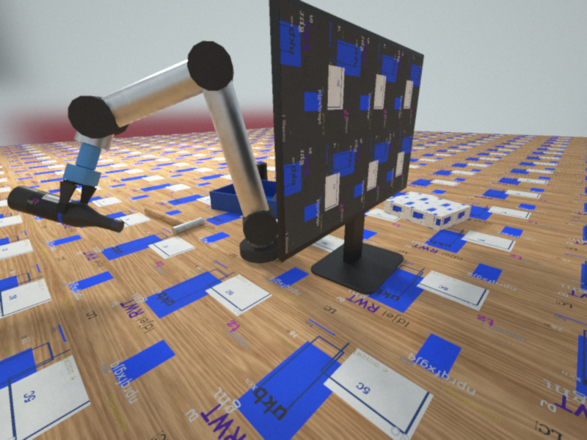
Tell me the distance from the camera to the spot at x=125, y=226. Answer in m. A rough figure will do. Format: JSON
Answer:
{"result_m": 1.00}
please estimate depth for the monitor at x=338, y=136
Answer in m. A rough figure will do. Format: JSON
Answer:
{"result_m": 0.51}
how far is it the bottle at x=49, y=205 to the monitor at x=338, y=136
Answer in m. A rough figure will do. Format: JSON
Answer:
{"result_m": 0.65}
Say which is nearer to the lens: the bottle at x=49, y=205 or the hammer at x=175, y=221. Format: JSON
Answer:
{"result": "bottle"}
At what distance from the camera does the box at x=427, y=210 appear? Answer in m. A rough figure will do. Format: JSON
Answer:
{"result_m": 0.96}
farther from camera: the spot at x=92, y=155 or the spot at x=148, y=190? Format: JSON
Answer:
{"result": "spot at x=148, y=190"}
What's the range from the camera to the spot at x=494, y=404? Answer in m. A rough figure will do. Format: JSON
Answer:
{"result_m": 0.38}
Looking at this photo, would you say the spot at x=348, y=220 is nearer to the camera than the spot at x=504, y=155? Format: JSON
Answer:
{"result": true}
